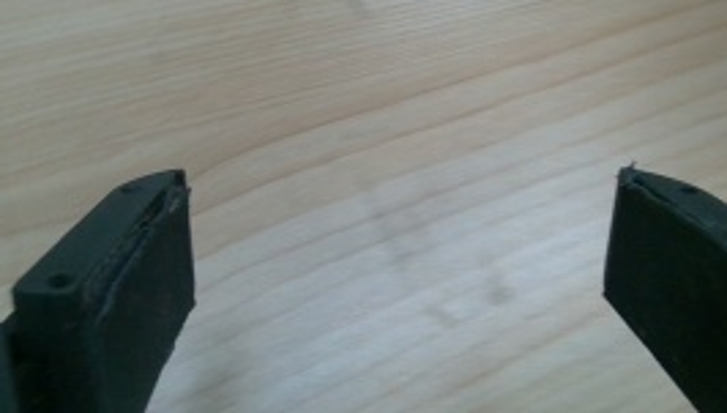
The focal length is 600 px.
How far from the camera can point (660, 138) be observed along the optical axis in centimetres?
17.8

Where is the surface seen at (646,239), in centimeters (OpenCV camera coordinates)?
(4.3, 0.5, 9.2)

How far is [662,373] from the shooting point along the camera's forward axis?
0.147 metres

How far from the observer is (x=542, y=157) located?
17.0 centimetres

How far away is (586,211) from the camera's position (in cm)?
16.4

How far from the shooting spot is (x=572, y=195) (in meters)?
0.166

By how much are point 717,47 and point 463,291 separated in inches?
4.96

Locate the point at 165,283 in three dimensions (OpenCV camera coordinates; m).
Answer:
(-0.029, 0.011, 0.087)

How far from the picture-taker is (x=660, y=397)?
0.145m

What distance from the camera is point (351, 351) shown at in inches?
5.58

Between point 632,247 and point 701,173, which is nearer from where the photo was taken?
point 632,247

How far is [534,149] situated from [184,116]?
3.94 inches

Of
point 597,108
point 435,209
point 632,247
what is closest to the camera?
point 632,247

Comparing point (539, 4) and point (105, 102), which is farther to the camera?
point (539, 4)

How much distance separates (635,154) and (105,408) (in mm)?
156

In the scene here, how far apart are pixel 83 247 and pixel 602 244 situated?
132 mm

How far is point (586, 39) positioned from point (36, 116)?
169 millimetres

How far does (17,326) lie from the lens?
6.6cm

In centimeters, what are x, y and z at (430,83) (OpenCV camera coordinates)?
(2.0, -3.7, 17.8)

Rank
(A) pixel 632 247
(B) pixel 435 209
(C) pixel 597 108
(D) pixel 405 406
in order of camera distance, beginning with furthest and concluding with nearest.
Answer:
1. (C) pixel 597 108
2. (B) pixel 435 209
3. (D) pixel 405 406
4. (A) pixel 632 247

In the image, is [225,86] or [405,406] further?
[225,86]

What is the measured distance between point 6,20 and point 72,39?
0.072ft

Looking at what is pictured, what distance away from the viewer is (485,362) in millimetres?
144
